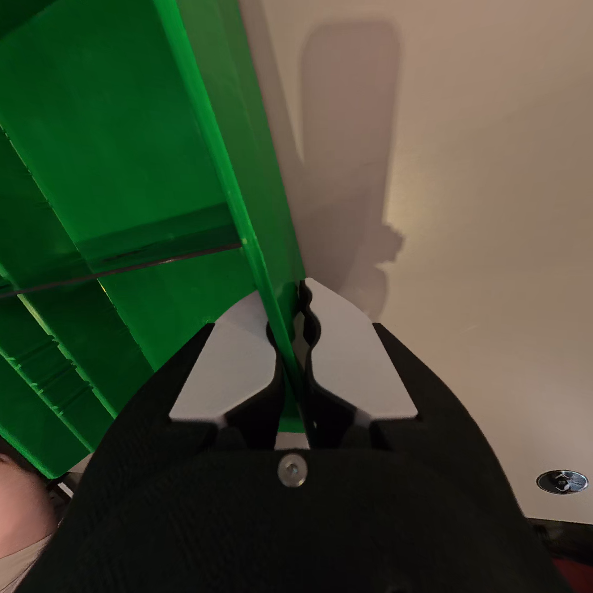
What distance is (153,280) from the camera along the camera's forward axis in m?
0.199

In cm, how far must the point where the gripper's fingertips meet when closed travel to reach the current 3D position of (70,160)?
17.5

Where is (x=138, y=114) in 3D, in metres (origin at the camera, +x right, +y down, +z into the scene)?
(-0.094, -0.108, 0.148)

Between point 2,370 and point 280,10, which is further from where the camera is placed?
point 2,370

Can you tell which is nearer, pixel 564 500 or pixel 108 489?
pixel 108 489

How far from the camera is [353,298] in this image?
180mm

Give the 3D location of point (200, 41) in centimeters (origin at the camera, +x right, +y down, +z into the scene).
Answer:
(-2.4, -6.4, 6.3)

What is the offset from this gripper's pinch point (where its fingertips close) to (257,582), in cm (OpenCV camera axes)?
(-0.5, 5.0, -10.8)

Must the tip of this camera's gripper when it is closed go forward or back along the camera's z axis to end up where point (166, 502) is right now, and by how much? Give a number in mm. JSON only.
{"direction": "back", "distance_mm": 99}

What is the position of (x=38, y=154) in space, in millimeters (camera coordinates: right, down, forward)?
(-175, -97, 169)

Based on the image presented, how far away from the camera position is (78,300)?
0.199 m

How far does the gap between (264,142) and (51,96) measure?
0.151m

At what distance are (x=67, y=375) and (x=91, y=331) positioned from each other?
0.117 ft

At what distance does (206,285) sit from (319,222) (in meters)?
0.097

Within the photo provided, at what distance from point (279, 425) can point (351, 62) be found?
19.7cm

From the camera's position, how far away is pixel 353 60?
0.122 metres

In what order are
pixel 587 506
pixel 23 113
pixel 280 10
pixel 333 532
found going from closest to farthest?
pixel 333 532
pixel 280 10
pixel 23 113
pixel 587 506

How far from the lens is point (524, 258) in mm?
145

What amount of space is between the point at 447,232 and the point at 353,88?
0.093 meters

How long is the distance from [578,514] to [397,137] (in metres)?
0.370

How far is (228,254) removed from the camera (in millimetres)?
175

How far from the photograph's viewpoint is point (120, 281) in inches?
8.15

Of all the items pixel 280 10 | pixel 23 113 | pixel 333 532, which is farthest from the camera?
pixel 23 113

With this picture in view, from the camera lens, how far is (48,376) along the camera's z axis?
181mm

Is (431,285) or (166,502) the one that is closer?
(166,502)

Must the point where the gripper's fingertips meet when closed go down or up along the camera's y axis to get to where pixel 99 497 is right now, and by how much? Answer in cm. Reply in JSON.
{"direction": "down", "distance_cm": 4.7}

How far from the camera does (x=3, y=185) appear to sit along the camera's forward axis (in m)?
0.161
